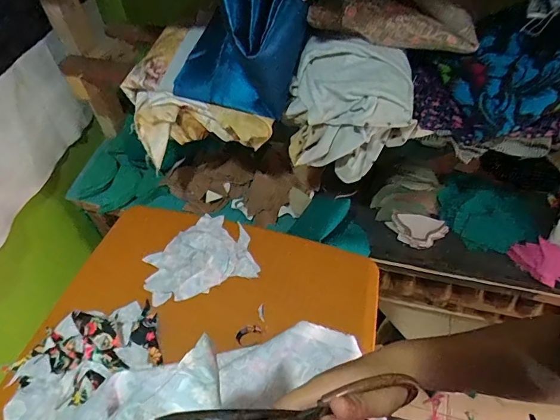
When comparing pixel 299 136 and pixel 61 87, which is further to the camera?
pixel 61 87

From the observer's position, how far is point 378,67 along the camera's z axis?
23.15 inches

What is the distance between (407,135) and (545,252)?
0.386 metres

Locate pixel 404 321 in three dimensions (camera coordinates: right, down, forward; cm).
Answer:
(39.9, 35.8, 129.7)

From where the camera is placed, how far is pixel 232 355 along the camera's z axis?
563mm

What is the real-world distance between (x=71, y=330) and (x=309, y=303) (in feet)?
1.242

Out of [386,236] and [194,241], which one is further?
[386,236]

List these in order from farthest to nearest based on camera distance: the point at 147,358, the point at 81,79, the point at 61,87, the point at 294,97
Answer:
the point at 61,87, the point at 81,79, the point at 294,97, the point at 147,358

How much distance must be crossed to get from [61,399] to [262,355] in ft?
0.886

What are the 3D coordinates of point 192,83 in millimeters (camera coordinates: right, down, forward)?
(-133, -194, 619)

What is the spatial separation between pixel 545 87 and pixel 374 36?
0.241 m

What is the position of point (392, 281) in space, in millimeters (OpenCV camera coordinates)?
(266, 171, 961)

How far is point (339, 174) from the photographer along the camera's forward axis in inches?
26.66

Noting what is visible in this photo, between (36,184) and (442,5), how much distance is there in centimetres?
83.1

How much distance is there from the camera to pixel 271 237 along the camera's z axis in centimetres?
70.5

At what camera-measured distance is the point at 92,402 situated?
1.654 ft

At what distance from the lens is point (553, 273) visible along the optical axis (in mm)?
735

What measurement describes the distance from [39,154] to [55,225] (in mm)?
173

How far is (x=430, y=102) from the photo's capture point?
617 mm

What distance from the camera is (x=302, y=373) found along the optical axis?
546mm

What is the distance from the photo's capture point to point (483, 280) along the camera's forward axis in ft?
2.515

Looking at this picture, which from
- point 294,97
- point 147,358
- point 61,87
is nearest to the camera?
point 147,358

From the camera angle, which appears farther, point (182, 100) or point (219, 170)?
point (219, 170)
